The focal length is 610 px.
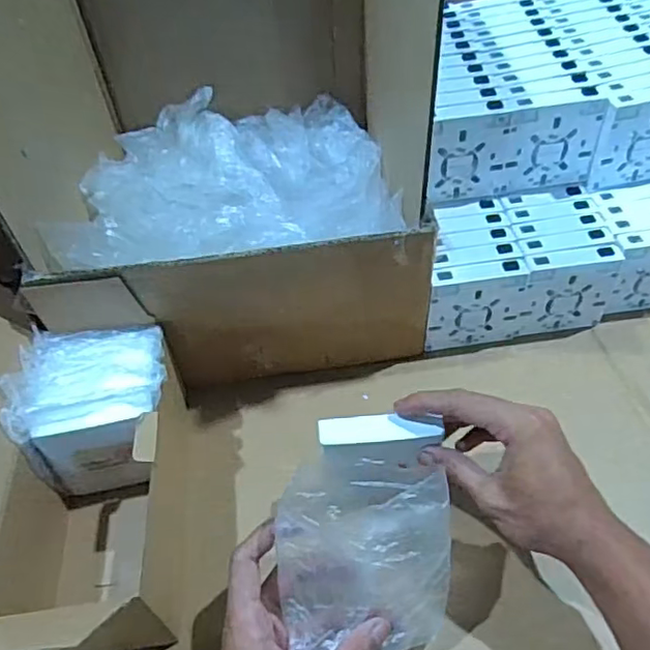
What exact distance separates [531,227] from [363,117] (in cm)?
25.5

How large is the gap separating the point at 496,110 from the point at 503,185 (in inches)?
3.05

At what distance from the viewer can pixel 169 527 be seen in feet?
1.521

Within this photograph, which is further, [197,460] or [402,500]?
[197,460]

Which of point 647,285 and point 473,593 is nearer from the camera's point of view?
point 473,593

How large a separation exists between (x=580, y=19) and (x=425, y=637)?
0.595 m

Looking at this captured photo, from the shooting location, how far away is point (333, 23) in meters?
0.633

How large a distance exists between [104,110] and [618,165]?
0.507m

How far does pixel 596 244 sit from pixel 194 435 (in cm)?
38.7

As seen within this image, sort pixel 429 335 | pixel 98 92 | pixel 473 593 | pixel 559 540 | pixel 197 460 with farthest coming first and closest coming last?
pixel 98 92 → pixel 429 335 → pixel 197 460 → pixel 473 593 → pixel 559 540

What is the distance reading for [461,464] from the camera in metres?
0.405

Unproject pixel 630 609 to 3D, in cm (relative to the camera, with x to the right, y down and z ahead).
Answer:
(16.7, 15.6, 32.7)

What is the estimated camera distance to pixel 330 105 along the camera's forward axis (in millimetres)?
687

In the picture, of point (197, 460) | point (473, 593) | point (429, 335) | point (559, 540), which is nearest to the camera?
point (559, 540)

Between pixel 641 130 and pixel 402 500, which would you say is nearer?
pixel 402 500

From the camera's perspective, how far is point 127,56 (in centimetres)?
62.5

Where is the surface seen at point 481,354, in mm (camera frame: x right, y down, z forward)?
(145, 27, 562)

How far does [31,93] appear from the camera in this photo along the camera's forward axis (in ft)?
1.541

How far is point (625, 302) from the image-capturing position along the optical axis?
58.4cm

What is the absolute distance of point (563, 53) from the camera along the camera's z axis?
1.906 ft

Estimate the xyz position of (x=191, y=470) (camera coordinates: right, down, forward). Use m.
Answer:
(-0.109, 0.119, 0.498)

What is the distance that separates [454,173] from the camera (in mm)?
561

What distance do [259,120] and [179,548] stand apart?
43.2 centimetres
